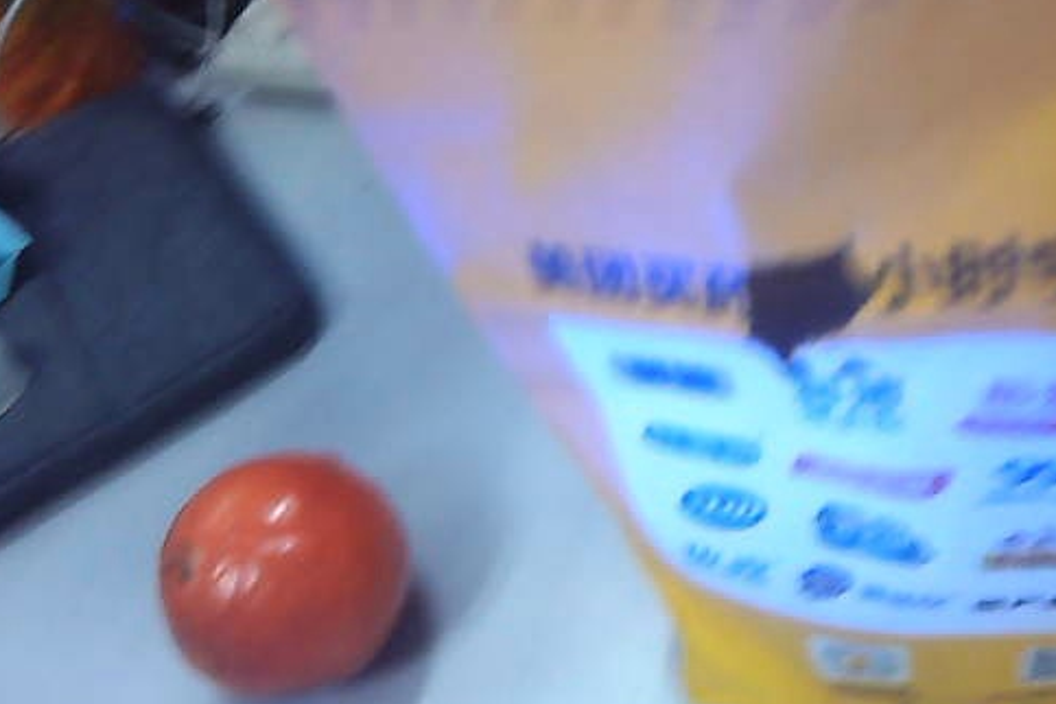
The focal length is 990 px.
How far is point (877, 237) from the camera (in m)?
0.112
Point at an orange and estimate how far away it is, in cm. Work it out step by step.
Position in the image: (283, 576)
Opposite edges: (256, 457), (313, 686)
Apparent span = √((313 − 256)² + (686 − 457)²) = 236 px
Actual span ≈ 7.4 cm
Depth = focal length × actual span ÷ apparent span = 990 × 7.4 ÷ 236 = 31.0 cm
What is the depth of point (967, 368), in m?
0.127
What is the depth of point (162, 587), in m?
0.307
